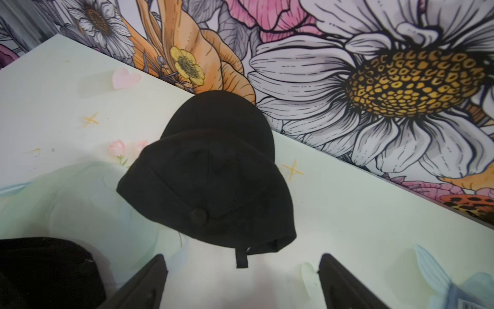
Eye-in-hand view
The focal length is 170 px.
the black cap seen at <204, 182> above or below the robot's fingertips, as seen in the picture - Above.
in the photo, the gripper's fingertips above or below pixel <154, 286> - Above.
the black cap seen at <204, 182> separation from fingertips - 3.8 inches.
